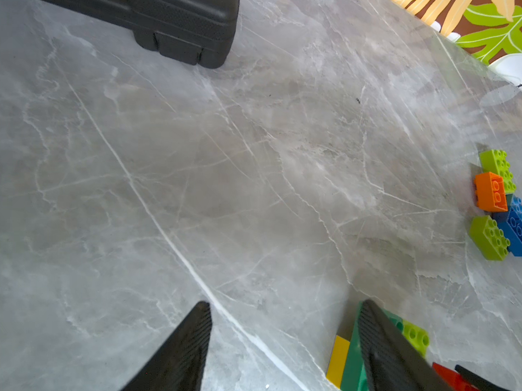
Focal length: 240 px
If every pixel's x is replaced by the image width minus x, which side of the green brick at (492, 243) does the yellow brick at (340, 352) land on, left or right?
right
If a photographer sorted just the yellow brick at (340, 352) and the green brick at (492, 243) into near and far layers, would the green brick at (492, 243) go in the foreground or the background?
the background
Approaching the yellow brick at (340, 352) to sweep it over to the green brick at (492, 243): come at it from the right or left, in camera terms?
left
